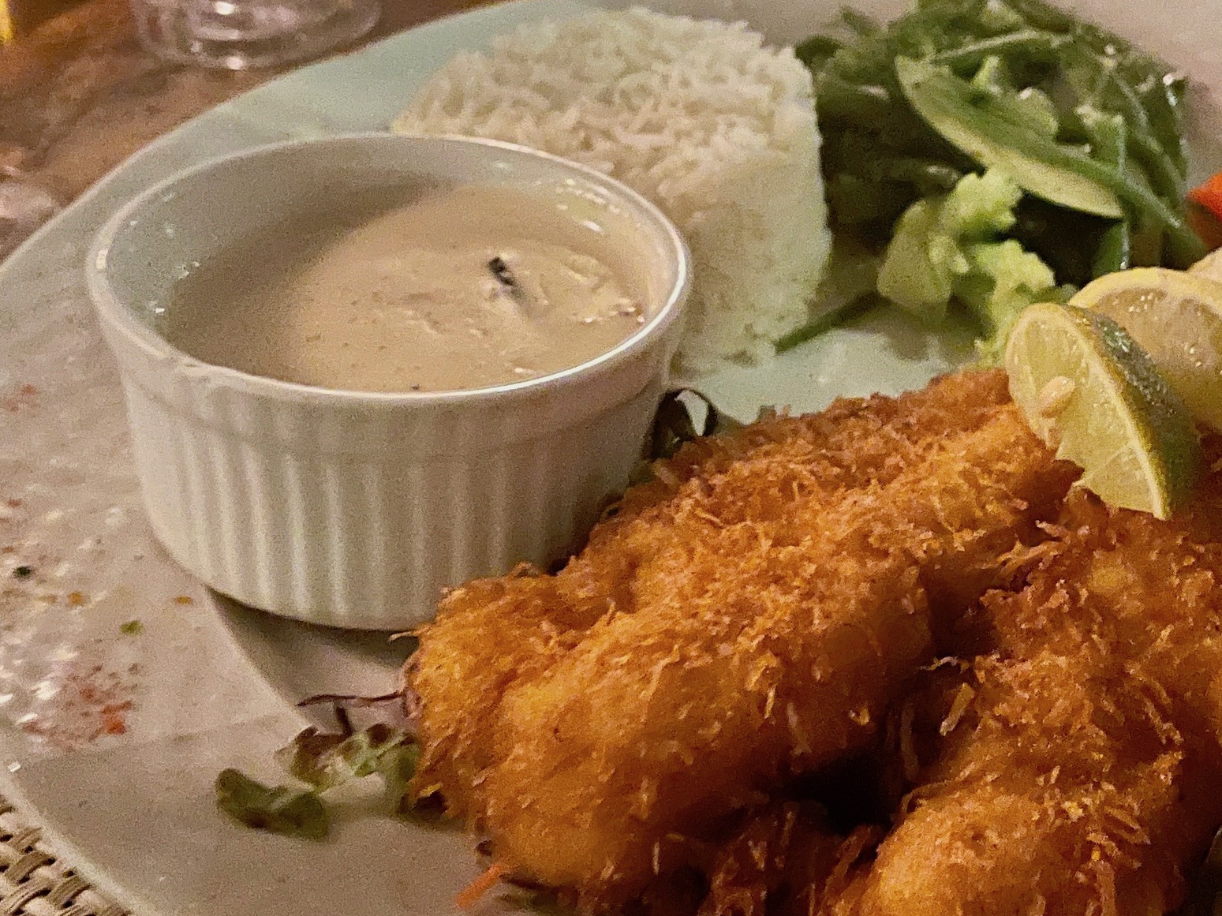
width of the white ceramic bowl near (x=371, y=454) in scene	0.08 m
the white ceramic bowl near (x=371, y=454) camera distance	0.31 m
